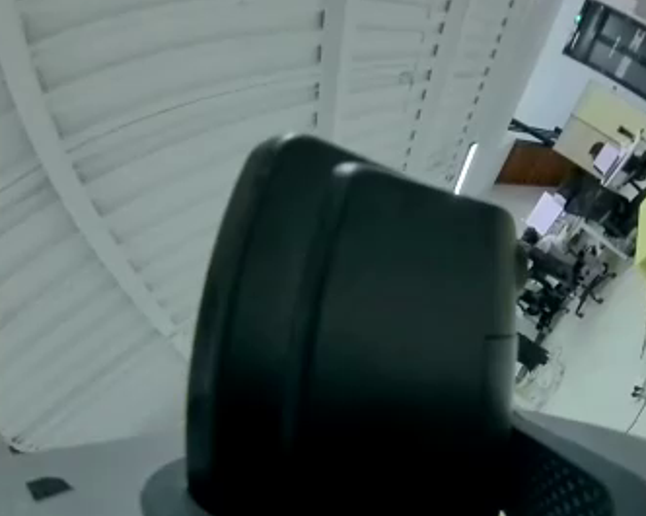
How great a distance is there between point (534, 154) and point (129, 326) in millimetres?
7818

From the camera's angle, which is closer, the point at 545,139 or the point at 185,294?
the point at 185,294

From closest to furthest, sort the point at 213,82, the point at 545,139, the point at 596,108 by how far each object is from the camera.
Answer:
the point at 213,82, the point at 596,108, the point at 545,139

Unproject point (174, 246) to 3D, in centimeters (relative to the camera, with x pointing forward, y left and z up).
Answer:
(210.9, 107.8, 8.9)

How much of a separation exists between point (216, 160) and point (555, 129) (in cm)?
829.4

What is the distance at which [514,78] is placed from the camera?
349.1 cm

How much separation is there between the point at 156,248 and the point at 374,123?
2.152 metres

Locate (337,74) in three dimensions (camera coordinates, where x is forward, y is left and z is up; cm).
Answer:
(184.6, -5.4, 124.0)

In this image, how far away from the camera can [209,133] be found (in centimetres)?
176.8

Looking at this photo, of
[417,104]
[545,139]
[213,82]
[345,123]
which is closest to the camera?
[213,82]

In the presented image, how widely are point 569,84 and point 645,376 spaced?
331.51 inches

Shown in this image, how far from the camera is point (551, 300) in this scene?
3.309m

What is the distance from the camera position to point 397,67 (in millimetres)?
2366

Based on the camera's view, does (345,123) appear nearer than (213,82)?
No

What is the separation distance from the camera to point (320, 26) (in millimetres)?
1696

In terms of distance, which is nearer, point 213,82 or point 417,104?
point 213,82

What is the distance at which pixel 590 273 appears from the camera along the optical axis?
100.49 inches

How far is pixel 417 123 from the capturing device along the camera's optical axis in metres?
3.142

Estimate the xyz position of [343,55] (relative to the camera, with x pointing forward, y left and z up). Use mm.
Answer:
(1744, -80, 1328)

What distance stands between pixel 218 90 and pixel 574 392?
334.8cm

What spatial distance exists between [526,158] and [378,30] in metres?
5.715

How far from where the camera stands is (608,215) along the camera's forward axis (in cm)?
174.5

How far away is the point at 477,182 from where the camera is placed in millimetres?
5286
